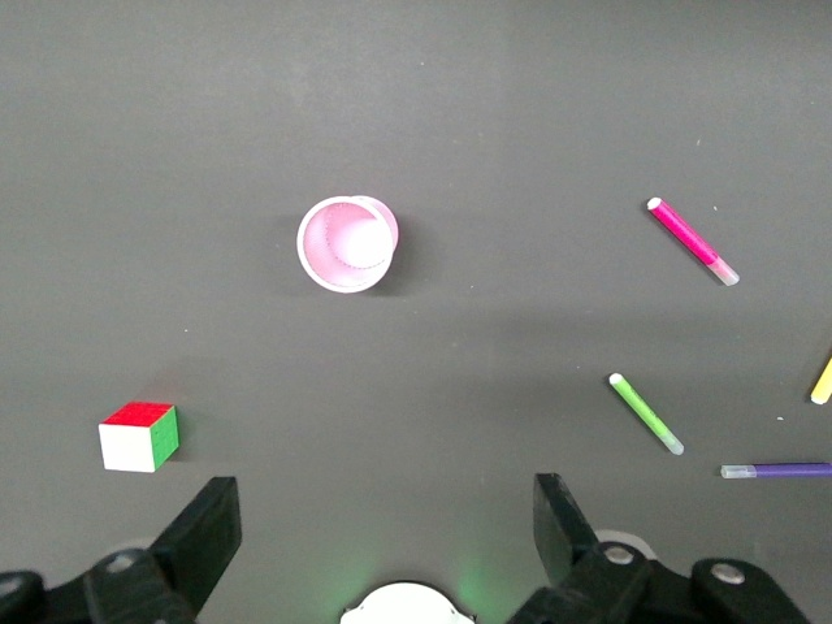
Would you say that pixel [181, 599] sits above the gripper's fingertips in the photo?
no

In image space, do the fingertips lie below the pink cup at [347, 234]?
yes

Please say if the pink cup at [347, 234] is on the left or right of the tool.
left

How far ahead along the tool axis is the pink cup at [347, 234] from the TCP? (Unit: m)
0.396

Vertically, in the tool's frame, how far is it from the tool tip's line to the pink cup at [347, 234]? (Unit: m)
0.118 up

